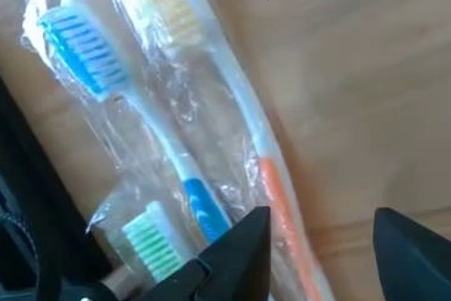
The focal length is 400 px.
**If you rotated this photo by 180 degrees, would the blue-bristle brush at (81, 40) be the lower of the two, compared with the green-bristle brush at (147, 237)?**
Yes

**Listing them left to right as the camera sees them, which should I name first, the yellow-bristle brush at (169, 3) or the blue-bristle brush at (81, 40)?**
The blue-bristle brush

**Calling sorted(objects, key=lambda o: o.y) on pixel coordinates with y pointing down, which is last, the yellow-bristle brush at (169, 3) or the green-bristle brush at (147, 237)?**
The green-bristle brush

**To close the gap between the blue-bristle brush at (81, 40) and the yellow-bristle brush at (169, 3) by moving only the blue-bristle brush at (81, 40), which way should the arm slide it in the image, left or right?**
Right

